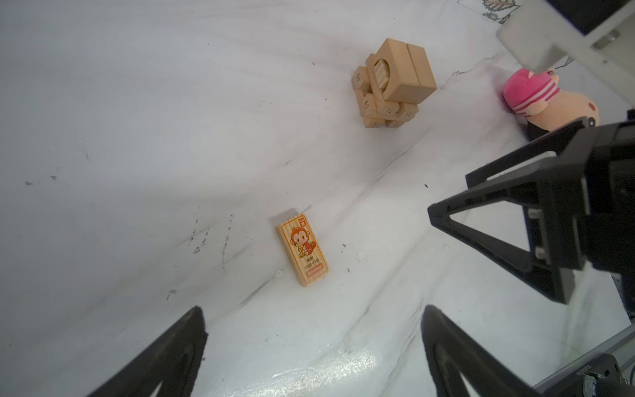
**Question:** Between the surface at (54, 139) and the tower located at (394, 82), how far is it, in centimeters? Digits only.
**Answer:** 31.9

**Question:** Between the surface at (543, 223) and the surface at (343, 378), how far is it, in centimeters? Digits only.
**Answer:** 19.7

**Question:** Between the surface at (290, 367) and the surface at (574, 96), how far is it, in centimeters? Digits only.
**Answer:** 64.0

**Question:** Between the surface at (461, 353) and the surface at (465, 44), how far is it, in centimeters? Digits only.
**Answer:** 62.5

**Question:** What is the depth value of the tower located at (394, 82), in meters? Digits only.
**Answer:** 0.255

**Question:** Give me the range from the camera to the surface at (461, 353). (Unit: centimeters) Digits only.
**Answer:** 7.1

